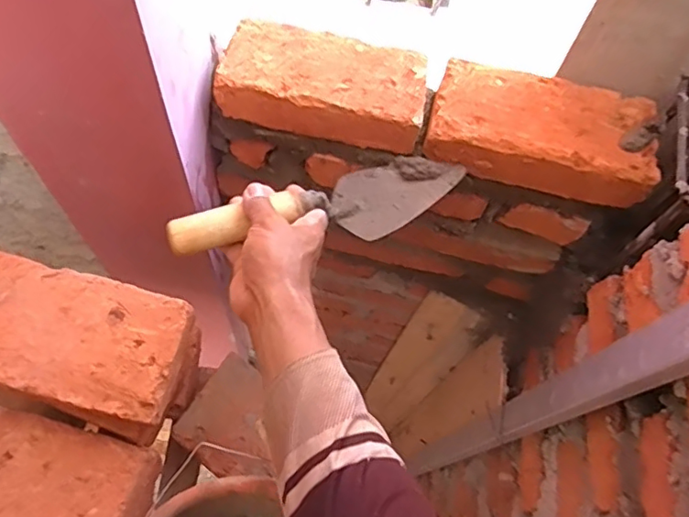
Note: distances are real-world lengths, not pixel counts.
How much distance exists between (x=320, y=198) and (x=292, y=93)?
10.2 centimetres

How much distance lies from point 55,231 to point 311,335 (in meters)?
0.534

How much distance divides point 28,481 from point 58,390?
0.283ft

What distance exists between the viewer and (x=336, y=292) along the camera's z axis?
0.874m

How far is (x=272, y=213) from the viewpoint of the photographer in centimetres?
43.1

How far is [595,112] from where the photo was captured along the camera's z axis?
538 millimetres

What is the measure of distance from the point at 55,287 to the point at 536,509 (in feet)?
1.700

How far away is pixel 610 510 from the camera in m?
0.463

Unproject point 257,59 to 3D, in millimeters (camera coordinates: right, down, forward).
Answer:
(-84, -191, 527)

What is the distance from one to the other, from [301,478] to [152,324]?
0.183 metres

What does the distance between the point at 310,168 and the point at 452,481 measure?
63.4 cm

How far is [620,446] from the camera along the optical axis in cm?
46.3

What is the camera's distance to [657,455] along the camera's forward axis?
416mm

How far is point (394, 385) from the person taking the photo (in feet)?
4.055

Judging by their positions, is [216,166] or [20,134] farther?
[216,166]

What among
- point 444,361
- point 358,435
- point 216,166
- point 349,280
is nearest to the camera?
point 358,435

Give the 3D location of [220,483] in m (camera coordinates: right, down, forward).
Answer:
(-0.098, 0.177, 0.426)

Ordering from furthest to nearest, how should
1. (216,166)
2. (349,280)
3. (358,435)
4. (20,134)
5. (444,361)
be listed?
(444,361)
(349,280)
(216,166)
(20,134)
(358,435)

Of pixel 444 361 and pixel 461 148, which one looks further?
pixel 444 361

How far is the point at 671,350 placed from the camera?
376mm

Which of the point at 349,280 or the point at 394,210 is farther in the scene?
the point at 349,280

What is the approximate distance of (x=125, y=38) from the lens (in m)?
0.377

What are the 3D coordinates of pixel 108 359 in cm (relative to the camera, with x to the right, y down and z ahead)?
(-18.7, 8.0, 42.2)
